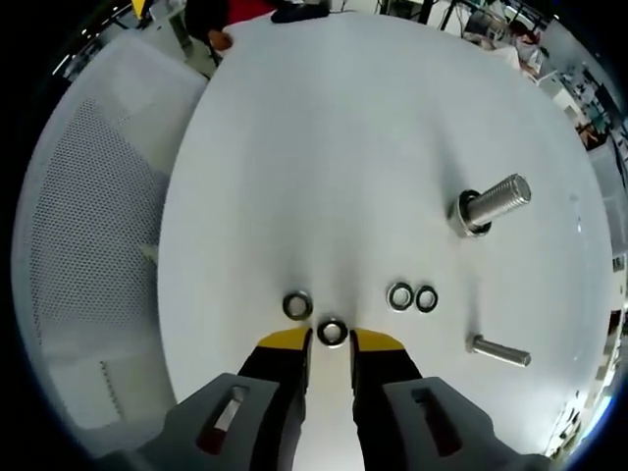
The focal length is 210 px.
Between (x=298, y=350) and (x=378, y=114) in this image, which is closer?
(x=298, y=350)

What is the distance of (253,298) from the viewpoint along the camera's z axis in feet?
0.405

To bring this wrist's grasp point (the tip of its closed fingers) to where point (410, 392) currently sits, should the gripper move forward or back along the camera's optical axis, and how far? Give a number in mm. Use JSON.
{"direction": "back", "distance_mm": 74}

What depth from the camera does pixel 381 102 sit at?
0.155 m

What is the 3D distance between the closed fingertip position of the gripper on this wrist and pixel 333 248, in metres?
0.057

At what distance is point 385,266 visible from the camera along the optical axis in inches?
4.98

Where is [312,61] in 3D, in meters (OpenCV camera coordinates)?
(-0.010, -0.203, 0.172)

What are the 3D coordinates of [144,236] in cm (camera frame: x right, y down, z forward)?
(-15.7, -0.3, 13.6)

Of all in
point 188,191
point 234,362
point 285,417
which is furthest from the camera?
point 188,191

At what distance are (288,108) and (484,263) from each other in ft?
0.674

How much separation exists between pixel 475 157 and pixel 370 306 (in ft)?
0.542

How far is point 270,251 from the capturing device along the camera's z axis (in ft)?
0.424

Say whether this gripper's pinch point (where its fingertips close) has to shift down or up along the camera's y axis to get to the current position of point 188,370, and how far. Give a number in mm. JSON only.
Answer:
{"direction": "down", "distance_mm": 38}

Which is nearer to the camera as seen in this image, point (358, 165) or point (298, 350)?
point (298, 350)

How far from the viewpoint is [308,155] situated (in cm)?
14.3

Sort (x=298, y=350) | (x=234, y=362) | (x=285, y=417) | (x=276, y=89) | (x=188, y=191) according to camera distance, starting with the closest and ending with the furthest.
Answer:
1. (x=285, y=417)
2. (x=298, y=350)
3. (x=234, y=362)
4. (x=188, y=191)
5. (x=276, y=89)

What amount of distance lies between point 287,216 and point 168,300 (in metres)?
0.113

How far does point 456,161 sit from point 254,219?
0.170 m

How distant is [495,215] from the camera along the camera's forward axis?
0.311ft

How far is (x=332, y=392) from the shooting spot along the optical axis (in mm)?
110

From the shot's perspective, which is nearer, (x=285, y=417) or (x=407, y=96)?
(x=285, y=417)

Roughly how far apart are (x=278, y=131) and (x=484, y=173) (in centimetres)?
18.6

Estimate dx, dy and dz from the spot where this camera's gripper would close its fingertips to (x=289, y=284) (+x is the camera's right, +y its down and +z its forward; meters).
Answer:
(-0.023, -0.035, 0.000)

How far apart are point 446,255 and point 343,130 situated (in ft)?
0.397

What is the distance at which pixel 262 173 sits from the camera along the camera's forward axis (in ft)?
0.462

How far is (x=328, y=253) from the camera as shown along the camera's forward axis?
129 mm

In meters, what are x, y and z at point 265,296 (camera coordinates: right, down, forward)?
(-0.035, 0.035, 0.124)
